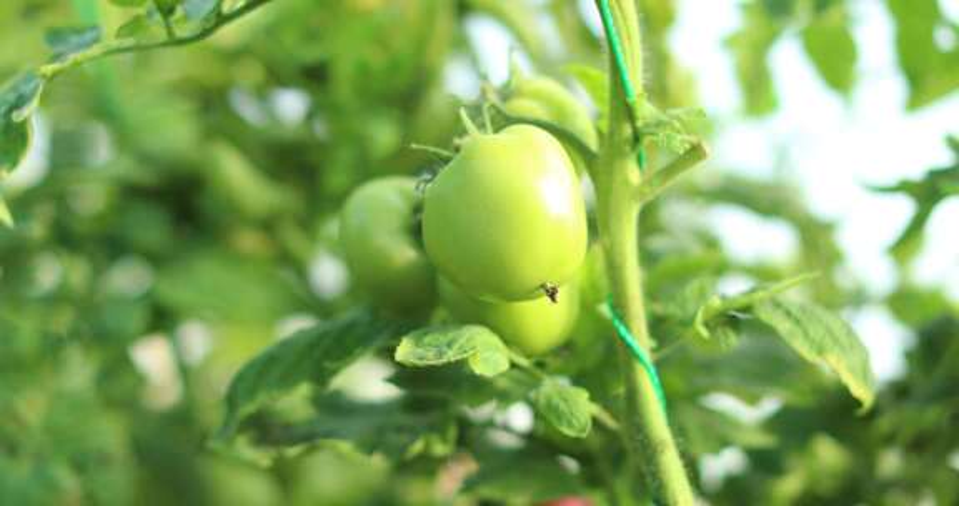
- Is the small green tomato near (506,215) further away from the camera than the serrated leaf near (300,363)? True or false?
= false
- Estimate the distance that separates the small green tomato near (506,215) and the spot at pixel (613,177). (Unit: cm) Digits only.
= 5.2
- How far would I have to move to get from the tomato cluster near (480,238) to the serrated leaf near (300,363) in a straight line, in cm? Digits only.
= 13.2
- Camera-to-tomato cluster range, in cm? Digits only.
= 61.0
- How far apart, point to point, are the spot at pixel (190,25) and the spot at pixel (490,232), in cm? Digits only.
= 13.6
